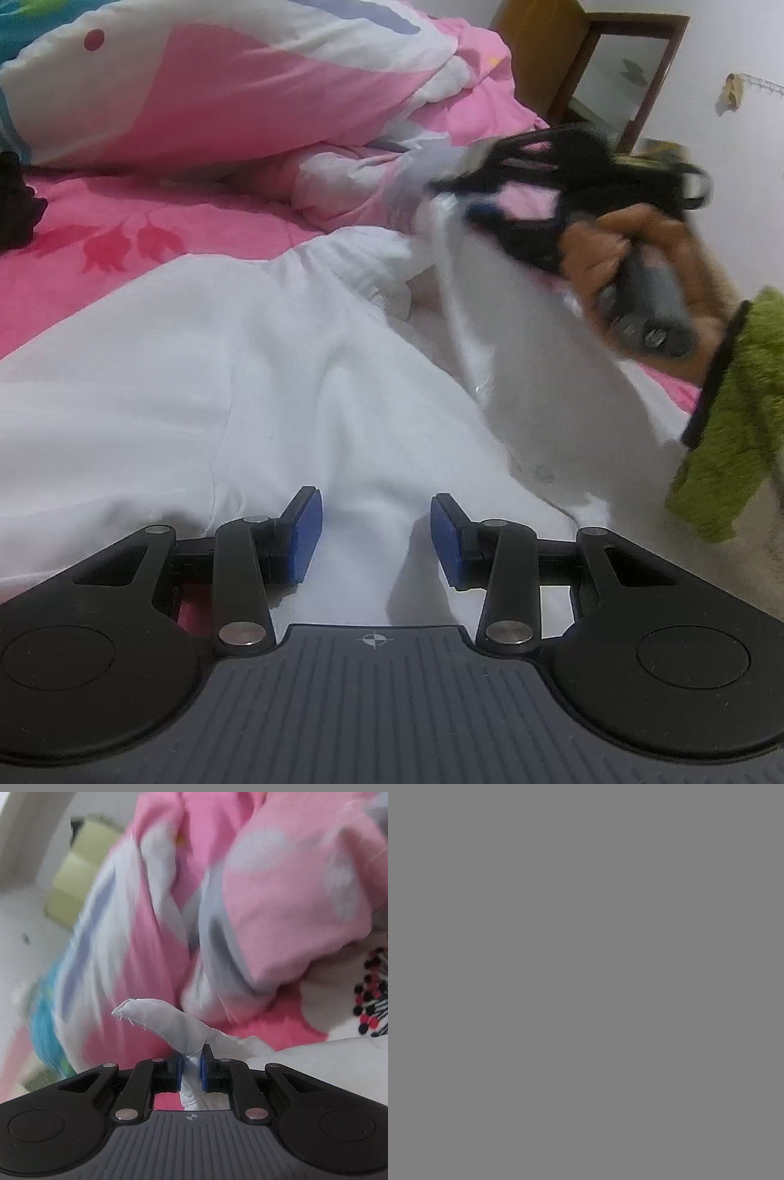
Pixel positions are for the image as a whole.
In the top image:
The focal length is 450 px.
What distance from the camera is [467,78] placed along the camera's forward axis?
1.666 ft

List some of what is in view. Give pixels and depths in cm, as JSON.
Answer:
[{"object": "white cotton shirt", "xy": [182, 386], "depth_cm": 14.8}, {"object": "pink flower-print bed sheet", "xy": [92, 241], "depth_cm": 24.3}]

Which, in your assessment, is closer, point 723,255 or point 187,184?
point 187,184

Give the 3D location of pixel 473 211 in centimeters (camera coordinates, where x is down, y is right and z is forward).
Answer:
(-12.8, 5.8, 29.9)

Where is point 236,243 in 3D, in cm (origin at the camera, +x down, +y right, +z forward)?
(-11.8, -12.2, 33.0)

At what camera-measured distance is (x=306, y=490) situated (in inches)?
4.98

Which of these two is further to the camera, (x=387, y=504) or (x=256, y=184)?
(x=256, y=184)

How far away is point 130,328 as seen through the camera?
0.15m

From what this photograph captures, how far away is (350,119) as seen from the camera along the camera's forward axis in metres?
0.40

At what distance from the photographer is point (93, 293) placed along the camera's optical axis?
0.20m

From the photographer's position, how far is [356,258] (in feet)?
0.93

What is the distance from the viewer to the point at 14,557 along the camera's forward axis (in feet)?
0.23

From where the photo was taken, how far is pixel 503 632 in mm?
61

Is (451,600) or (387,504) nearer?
(451,600)

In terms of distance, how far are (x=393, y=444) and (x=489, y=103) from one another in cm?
66.4

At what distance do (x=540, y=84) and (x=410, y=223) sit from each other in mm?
2254

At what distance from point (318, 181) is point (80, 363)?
1.122 ft

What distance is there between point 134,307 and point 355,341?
0.351 feet
